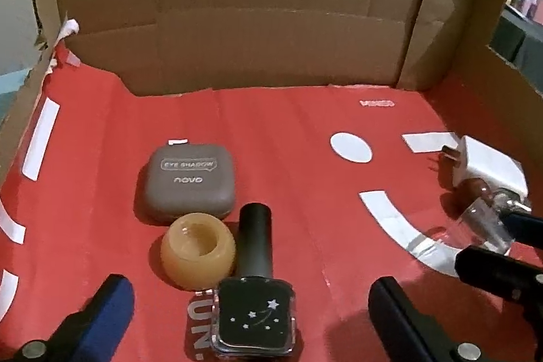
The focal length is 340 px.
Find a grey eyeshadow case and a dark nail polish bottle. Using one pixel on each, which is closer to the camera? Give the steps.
Grey eyeshadow case: pixel (189, 178), depth ~ 17.6 cm
Dark nail polish bottle: pixel (253, 307), depth ~ 13.0 cm
Depths: 13.0 < 17.6
Answer: dark nail polish bottle
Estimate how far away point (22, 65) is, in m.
1.13
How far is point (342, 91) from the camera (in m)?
0.28
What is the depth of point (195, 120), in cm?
23.8
